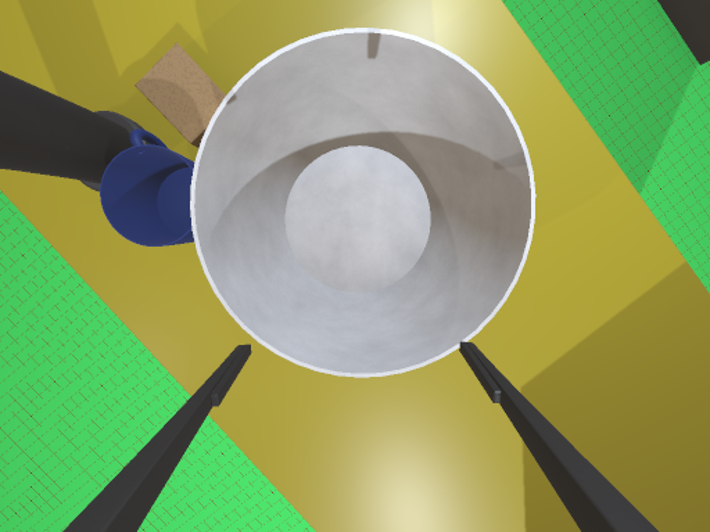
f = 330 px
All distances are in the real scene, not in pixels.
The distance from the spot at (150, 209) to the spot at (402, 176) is 11.4 inches.
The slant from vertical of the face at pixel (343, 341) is 3 deg.
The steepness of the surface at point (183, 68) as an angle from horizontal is 0 deg.
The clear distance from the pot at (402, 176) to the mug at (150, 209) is 1.4 inches.
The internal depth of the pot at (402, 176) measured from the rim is 6.8 inches.
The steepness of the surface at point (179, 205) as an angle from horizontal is 0 deg.
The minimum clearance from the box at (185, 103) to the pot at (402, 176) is 3.4 inches.
